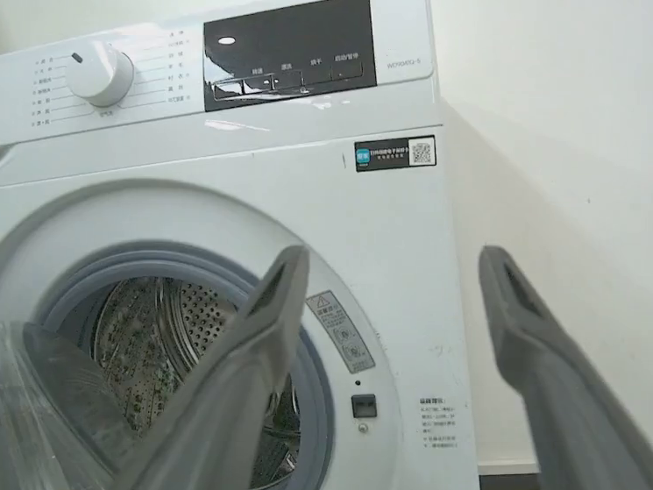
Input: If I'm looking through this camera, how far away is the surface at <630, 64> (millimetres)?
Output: Approximately 681 millimetres.
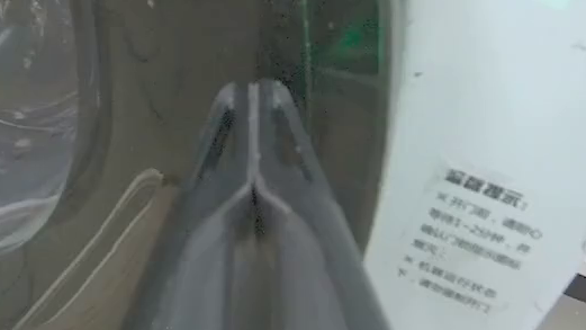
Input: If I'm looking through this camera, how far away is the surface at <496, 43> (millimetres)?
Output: Approximately 139 millimetres.
